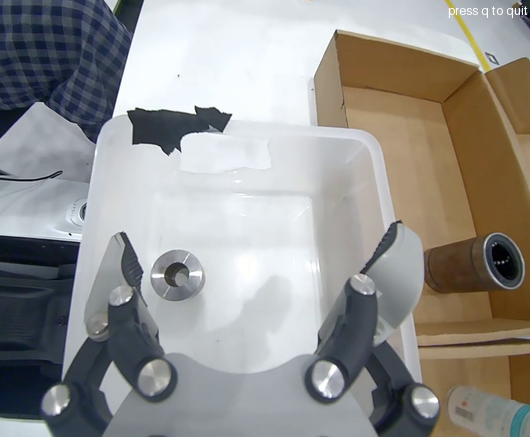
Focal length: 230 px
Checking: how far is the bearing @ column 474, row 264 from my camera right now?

20.2 cm

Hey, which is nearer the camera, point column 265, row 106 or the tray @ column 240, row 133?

the tray @ column 240, row 133

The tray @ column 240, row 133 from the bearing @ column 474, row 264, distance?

23.1 cm

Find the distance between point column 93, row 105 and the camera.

34.1 cm

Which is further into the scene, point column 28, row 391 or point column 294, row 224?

point column 28, row 391

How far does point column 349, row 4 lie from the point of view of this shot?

149.5 cm

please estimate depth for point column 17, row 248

41.6 cm

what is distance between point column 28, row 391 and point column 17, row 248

28.2 cm

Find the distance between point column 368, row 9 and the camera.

152.4 cm

